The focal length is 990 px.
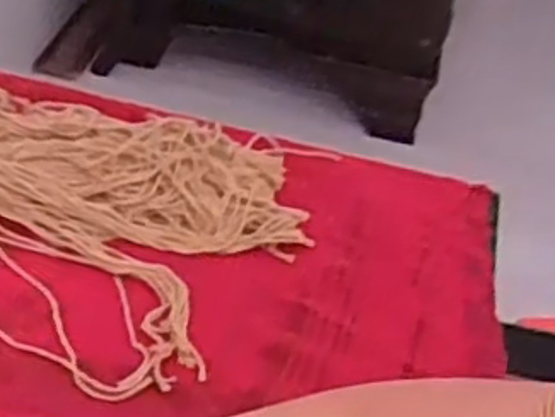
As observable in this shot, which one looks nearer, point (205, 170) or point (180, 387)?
point (180, 387)

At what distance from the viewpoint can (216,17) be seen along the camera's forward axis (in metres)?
2.09

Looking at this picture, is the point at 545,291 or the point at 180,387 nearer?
the point at 180,387

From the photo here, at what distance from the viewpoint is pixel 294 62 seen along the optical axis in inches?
87.25

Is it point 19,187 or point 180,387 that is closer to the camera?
point 180,387

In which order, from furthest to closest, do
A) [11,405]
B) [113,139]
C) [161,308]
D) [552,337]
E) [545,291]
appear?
[545,291] > [552,337] > [113,139] > [161,308] > [11,405]

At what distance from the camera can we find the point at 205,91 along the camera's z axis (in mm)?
2065

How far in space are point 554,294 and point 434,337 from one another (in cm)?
166.8

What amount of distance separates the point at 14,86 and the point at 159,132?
127 millimetres

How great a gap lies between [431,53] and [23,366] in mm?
1692

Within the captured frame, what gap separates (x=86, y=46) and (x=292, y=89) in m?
0.54

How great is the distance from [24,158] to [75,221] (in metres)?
0.05

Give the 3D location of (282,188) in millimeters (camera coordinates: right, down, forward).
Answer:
(3, -12, 579)

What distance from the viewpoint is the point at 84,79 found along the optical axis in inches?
81.17

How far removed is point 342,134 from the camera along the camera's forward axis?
2046 millimetres

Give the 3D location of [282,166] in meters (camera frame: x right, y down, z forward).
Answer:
(0.003, -0.026, 0.604)

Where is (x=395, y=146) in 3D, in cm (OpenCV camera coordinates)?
(24.3, -12.9, 205.7)

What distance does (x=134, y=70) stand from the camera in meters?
2.06

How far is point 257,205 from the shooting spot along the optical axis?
0.55m

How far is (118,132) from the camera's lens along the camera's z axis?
0.56 m

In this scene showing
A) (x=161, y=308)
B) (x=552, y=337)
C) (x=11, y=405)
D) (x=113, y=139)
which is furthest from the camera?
(x=552, y=337)

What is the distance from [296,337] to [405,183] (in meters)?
0.15

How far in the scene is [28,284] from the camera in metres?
0.51
